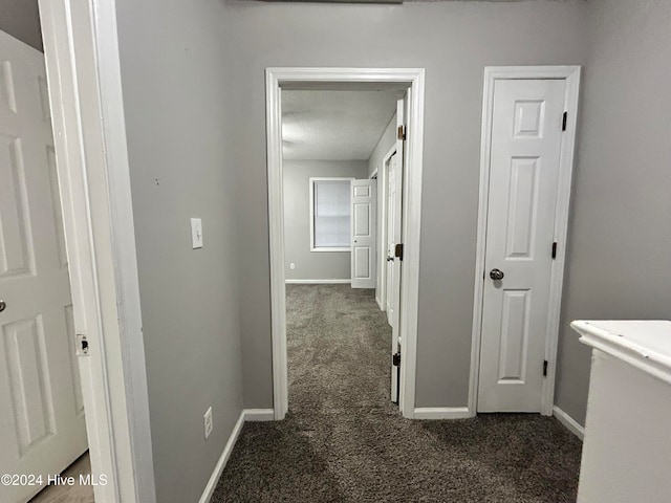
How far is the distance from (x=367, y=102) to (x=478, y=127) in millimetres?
1458

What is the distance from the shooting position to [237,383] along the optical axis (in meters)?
1.61

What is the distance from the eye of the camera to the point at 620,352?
673mm

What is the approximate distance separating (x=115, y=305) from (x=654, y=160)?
2.10m

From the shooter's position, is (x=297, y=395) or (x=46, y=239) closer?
(x=46, y=239)

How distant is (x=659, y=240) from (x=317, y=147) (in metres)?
4.00

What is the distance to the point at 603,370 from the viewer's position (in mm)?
733

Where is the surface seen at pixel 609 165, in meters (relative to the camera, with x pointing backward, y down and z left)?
(-1.37, -0.44, -1.39)

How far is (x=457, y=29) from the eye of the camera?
149 centimetres

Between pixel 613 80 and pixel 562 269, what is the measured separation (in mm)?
996

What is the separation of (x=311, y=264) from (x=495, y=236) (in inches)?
165

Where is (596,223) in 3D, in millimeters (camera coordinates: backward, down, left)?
(-1442, -148, -1385)

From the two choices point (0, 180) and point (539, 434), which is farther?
point (539, 434)

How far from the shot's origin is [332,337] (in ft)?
9.55

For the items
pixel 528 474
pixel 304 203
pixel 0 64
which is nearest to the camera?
pixel 0 64

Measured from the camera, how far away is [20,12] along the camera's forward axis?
1186 millimetres

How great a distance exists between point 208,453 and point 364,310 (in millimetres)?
2774

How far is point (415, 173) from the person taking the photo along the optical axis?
1562 mm

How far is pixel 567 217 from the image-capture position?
5.17ft

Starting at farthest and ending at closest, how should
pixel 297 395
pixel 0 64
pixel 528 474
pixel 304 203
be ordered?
1. pixel 304 203
2. pixel 297 395
3. pixel 528 474
4. pixel 0 64

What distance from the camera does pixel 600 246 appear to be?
142cm

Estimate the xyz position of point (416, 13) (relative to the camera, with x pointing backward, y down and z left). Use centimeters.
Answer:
(-148, -130, -44)

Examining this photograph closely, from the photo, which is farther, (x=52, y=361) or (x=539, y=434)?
(x=539, y=434)
